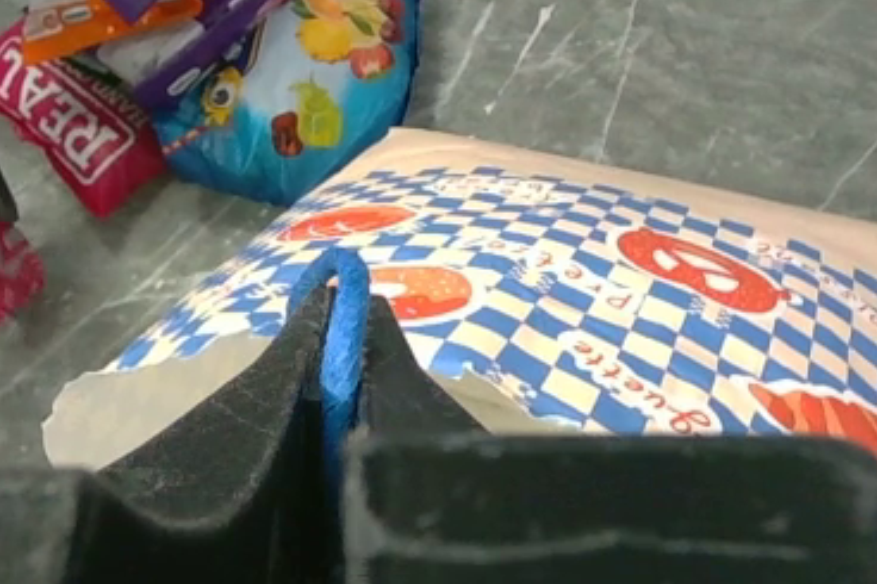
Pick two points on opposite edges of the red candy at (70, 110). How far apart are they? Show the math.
Physical span ≈ 6.0 cm
Edges: (36, 144), (99, 82)
Span in pixels = √((99 - 36)² + (144 - 82)²) = 88 px
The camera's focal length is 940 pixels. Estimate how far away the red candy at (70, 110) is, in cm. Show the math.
Distance = focal length · physical span / span in pixels = 940 · 6.0 / 88 = 64.1 cm
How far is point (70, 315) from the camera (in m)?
0.618
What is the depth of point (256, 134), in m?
0.590
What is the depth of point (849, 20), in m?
0.594
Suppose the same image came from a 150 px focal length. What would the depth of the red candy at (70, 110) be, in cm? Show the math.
Distance = focal length · physical span / span in pixels = 150 · 6.0 / 88 = 10.2 cm
